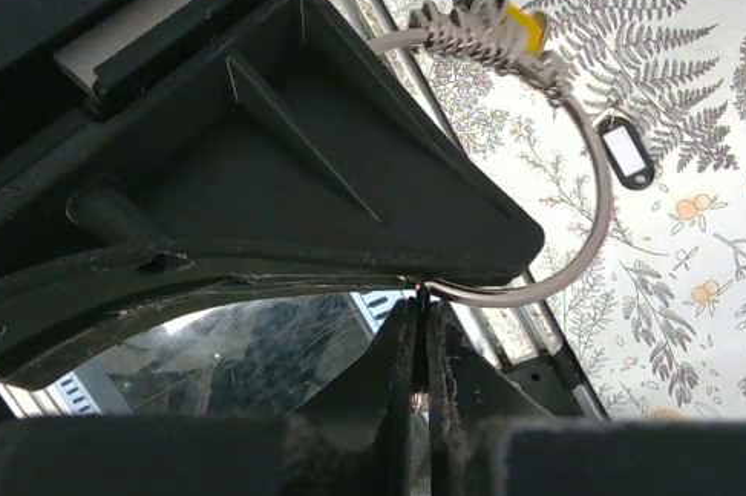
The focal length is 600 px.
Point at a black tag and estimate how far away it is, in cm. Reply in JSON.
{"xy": [630, 159], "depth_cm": 36.5}
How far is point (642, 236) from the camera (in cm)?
38.1
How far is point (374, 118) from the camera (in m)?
0.140
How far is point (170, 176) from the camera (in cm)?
12.4
